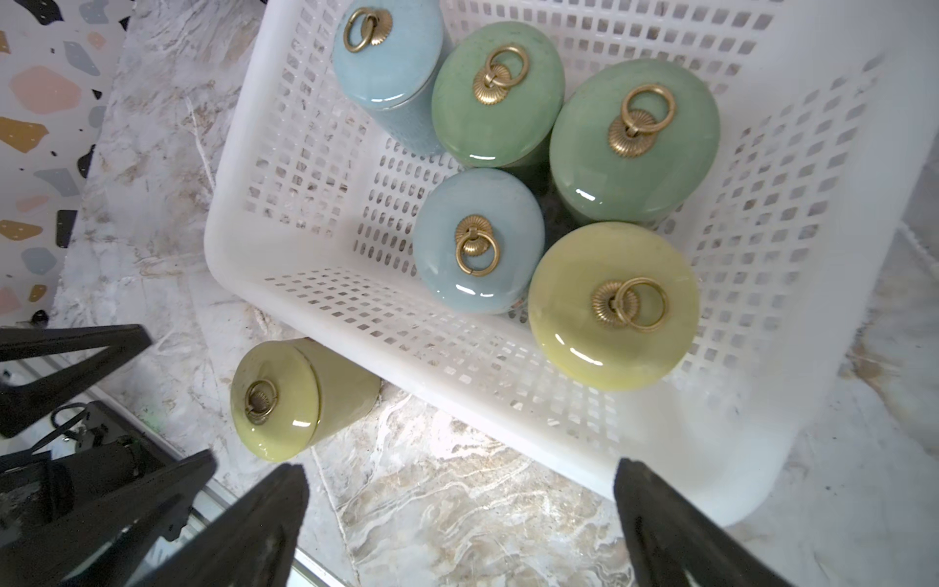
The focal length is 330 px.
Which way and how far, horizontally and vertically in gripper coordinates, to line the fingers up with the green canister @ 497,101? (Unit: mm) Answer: The in-plane displacement from the gripper axis to the green canister @ 497,101 amounts to 17 mm to the right and 95 mm up.
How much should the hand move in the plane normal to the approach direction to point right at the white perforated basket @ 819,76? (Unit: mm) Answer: To center the white perforated basket @ 819,76 on the tool axis, the gripper moves 180 mm to the right and 105 mm up.
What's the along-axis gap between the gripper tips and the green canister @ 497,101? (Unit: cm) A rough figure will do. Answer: Counting only the direction the gripper points, the green canister @ 497,101 is ahead of the jaw tips by 14 cm.
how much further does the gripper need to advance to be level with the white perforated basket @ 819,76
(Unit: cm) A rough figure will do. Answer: Projected onto the approach axis, the distance from the fingertips to the white perforated basket @ 819,76 comes to 13 cm.
